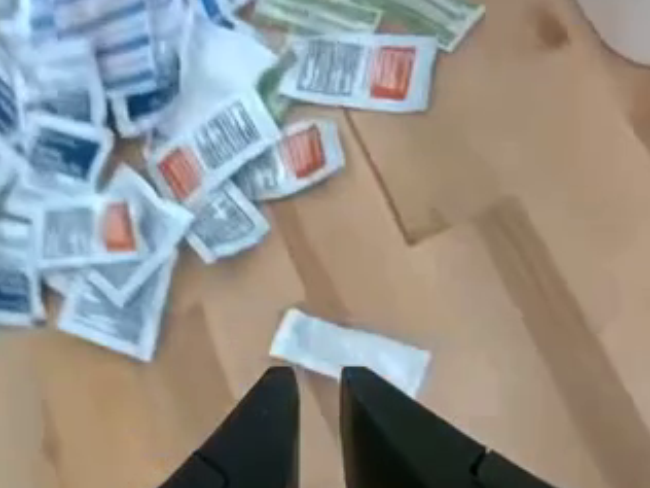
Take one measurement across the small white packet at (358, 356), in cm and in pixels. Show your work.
True size ≈ 6.1 cm
Opposite edges: (276, 331), (425, 378)
Size in the image = √((425 - 276)² + (378 - 331)²) = 156 px
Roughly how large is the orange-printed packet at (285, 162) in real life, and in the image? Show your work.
True size ≈ 4.6 cm
Opposite edges: (240, 186), (339, 136)
Size in the image = √((339 - 240)² + (186 - 136)²) = 111 px
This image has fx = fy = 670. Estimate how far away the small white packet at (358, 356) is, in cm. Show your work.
Distance = focal length × true size / size in the image = 670 × 6.1 / 156 = 26.2 cm
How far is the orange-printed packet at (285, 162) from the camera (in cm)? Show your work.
Distance = focal length × true size / size in the image = 670 × 4.6 / 111 = 27.8 cm
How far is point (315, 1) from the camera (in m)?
0.291
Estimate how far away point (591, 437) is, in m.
0.220
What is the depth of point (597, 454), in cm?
21.8
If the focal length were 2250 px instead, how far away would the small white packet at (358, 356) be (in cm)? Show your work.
Distance = focal length × true size / size in the image = 2250 × 6.1 / 156 = 88.0 cm
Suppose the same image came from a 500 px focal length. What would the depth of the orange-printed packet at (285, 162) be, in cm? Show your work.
Distance = focal length × true size / size in the image = 500 × 4.6 / 111 = 20.7 cm
